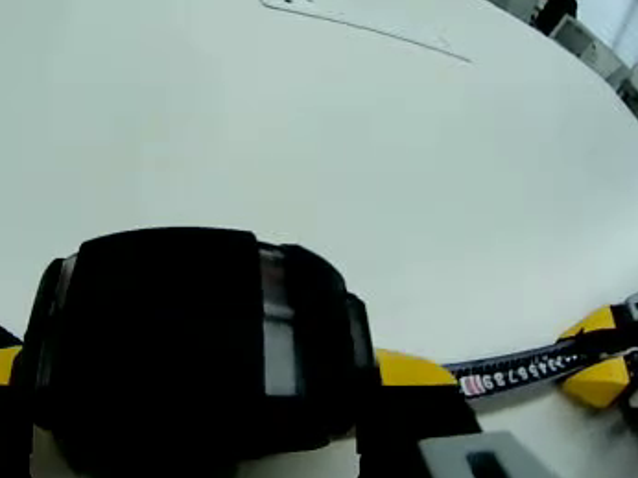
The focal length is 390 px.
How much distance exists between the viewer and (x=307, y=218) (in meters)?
0.196

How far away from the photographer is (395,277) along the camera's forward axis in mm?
197

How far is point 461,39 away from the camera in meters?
0.522

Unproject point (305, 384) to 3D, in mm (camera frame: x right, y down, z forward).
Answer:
(-1, 27, 69)

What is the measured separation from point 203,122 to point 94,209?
0.086m

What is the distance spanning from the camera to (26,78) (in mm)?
175

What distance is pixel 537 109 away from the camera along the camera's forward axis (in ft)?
1.546

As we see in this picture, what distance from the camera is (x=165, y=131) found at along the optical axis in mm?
192

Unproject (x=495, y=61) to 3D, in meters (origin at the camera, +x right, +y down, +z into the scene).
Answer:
(0.295, -0.255, 0.524)

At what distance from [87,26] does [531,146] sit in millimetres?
446

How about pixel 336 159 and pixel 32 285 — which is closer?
pixel 32 285

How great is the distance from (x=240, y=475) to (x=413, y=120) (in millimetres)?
270

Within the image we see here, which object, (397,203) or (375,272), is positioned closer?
(375,272)

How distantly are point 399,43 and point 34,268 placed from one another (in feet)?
1.375

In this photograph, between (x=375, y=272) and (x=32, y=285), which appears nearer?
(x=32, y=285)

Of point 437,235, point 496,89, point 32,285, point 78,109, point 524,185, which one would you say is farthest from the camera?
point 496,89

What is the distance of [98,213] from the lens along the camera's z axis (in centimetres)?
15.1

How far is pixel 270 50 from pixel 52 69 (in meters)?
0.170

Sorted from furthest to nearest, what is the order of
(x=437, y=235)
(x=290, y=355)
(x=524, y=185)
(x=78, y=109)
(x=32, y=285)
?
1. (x=524, y=185)
2. (x=437, y=235)
3. (x=78, y=109)
4. (x=32, y=285)
5. (x=290, y=355)

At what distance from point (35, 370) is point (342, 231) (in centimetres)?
15.8

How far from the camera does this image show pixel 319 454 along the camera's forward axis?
134 mm

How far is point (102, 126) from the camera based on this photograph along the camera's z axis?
0.178 metres

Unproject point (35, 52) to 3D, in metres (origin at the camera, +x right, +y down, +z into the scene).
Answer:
(-0.188, -0.125, 0.190)
